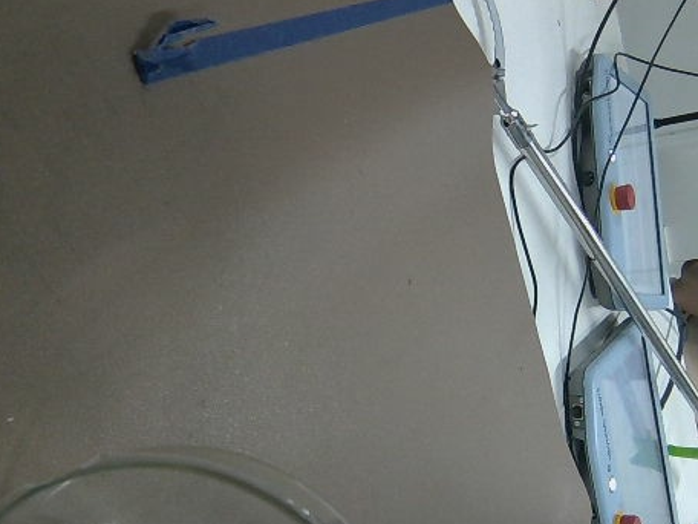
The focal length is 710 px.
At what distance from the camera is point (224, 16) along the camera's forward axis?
25.7 cm

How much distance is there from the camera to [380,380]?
308 millimetres

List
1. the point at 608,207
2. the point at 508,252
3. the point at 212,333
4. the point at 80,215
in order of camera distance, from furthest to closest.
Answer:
the point at 608,207
the point at 508,252
the point at 212,333
the point at 80,215

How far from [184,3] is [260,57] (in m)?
0.036

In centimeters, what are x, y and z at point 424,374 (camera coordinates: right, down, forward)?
(3.6, 5.3, 33.5)

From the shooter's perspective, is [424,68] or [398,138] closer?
[398,138]

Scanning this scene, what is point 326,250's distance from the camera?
0.289 metres

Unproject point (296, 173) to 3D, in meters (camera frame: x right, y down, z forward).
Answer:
(-0.021, -0.034, 0.278)

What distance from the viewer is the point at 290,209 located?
0.274 meters

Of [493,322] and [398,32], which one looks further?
[493,322]

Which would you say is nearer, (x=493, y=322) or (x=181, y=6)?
(x=181, y=6)

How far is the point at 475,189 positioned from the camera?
38.9cm

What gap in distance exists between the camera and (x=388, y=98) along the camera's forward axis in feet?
1.088

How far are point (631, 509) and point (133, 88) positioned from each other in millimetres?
710

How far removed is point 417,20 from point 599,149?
0.472m

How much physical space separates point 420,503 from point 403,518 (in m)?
0.015

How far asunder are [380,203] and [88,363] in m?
0.158

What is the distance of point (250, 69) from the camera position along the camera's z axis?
26.5cm

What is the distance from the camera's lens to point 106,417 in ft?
0.669

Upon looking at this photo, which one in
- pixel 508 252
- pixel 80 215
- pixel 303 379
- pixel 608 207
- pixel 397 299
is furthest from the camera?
pixel 608 207

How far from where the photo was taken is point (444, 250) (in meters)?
0.360

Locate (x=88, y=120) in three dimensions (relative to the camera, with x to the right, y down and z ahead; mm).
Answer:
(-76, -41, 210)

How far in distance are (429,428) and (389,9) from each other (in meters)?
0.199
